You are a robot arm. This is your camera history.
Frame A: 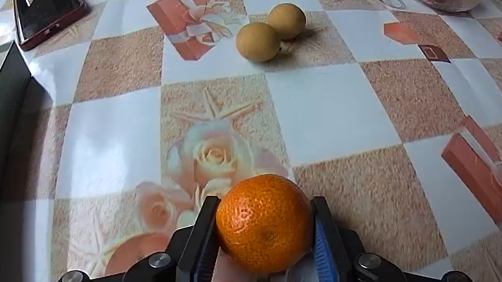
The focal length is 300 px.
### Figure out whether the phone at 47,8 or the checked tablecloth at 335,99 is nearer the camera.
The checked tablecloth.

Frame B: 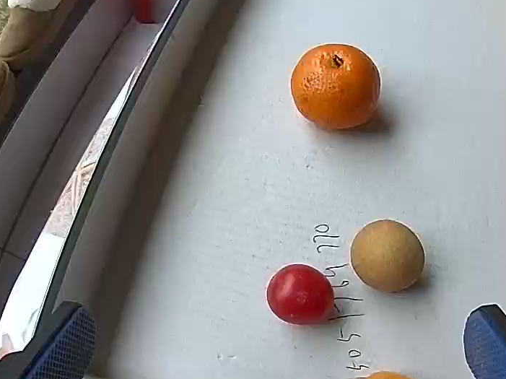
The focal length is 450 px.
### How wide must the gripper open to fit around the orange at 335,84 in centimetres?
Roughly 3.7 cm.

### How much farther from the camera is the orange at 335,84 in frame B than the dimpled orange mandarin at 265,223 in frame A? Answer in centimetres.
7.9 cm.

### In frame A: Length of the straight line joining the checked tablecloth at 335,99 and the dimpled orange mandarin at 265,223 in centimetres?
Roughly 9.9 cm.

